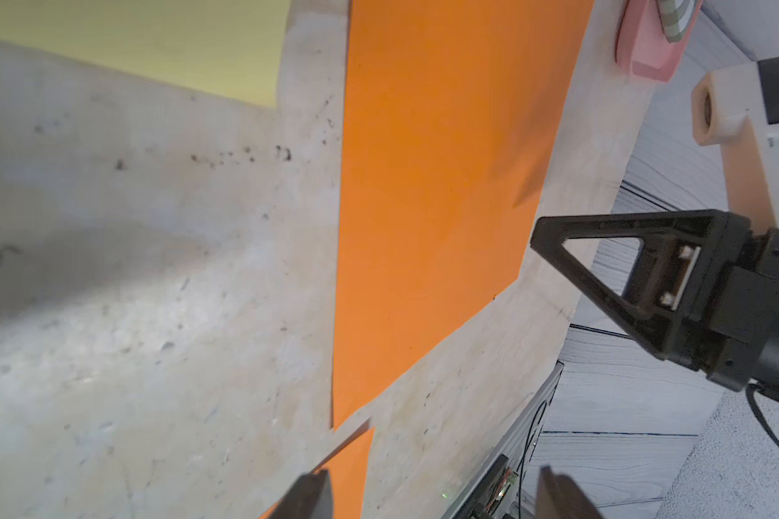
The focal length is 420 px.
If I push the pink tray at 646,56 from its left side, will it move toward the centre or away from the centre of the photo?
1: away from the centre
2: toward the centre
1
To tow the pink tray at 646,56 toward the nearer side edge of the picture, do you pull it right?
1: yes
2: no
1
